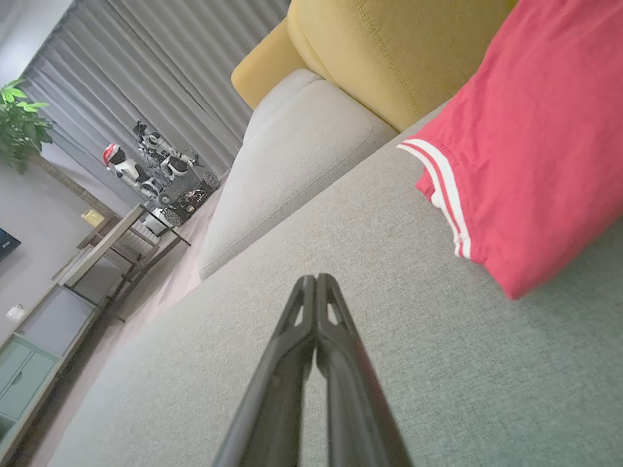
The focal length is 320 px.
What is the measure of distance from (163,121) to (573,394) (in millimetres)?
4112

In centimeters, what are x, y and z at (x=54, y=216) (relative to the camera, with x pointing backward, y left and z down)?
(-290.0, 235.6, -15.9)

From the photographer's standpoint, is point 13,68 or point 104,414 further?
point 13,68

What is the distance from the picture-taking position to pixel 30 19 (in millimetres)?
3021

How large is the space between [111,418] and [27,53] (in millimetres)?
4238

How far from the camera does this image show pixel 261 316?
321mm

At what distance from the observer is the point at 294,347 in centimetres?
7.5

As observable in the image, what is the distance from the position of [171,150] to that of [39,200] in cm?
126.6

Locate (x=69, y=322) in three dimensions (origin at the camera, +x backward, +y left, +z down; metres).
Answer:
(-2.204, 1.730, 0.630)

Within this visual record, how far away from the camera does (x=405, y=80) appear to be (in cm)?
54.3

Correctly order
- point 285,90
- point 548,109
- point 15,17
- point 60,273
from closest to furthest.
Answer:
point 548,109
point 285,90
point 60,273
point 15,17

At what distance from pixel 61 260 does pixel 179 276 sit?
56.48 inches

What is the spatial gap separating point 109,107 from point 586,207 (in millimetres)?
4293

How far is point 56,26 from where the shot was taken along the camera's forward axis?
10.218ft

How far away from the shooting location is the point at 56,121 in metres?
3.52

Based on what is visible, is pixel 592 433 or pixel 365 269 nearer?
pixel 592 433

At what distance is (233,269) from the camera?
0.48m

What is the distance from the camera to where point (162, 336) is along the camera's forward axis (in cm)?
48.0

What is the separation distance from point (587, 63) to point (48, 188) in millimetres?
3900

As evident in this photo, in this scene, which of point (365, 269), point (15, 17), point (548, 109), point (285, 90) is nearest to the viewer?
point (548, 109)

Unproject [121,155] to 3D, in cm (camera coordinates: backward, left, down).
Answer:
(-353.4, 206.9, -84.2)

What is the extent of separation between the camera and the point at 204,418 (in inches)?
10.83
